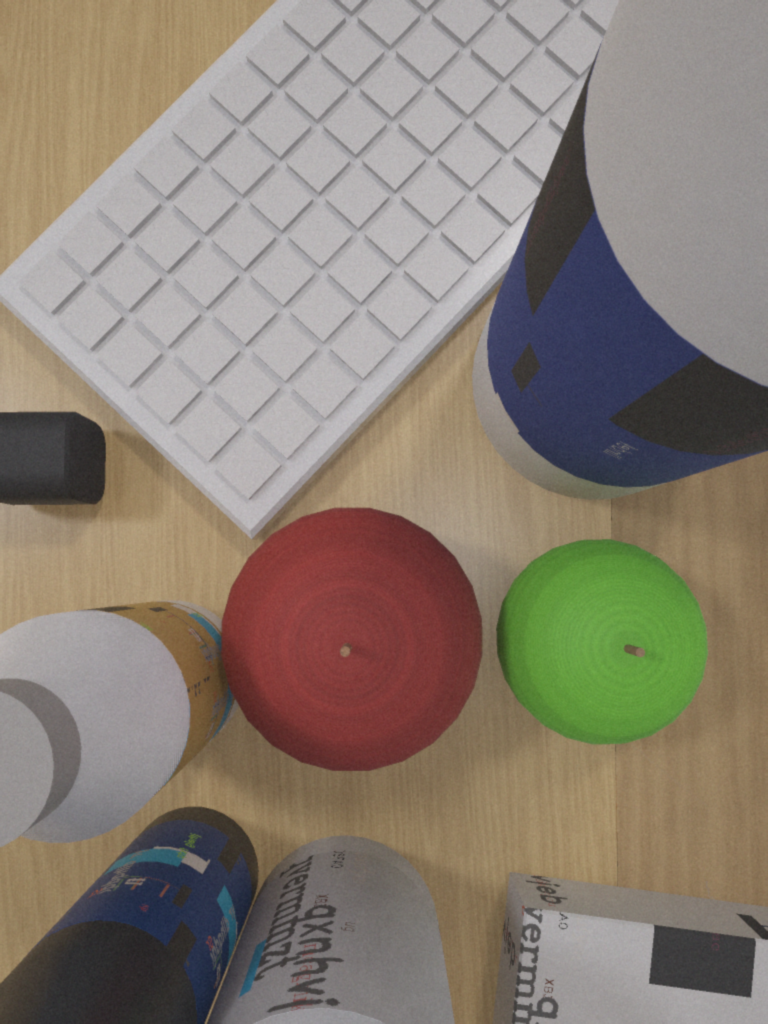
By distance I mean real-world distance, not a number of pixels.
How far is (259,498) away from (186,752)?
93 millimetres

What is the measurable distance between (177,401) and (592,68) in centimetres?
17.4

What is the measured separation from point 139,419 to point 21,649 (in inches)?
4.46

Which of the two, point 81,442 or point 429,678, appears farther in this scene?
point 81,442

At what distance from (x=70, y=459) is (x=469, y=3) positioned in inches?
8.41

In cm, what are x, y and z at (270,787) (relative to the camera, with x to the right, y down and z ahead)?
(-4.0, 9.7, 26.7)

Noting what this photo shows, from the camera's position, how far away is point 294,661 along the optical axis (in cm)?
20.0

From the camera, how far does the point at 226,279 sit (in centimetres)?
26.4

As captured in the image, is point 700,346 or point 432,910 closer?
point 700,346

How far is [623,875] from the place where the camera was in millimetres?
264

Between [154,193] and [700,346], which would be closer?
[700,346]

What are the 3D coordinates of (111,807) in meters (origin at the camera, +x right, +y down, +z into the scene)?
(-0.061, 0.066, 0.170)

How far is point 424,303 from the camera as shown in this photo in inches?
10.36

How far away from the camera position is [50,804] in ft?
0.470

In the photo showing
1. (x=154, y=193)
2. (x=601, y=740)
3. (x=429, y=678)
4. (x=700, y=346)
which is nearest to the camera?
(x=700, y=346)

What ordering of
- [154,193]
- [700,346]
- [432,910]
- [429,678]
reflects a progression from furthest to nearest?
[154,193] → [432,910] → [429,678] → [700,346]

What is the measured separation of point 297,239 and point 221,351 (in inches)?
1.87

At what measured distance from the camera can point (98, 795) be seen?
0.536 feet

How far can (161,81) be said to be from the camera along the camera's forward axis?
28.8 centimetres

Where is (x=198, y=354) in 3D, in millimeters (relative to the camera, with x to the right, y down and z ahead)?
(-64, -54, 262)

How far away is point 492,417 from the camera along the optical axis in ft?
0.837

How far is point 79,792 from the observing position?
158 mm

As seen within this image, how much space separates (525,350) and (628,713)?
10.6 cm
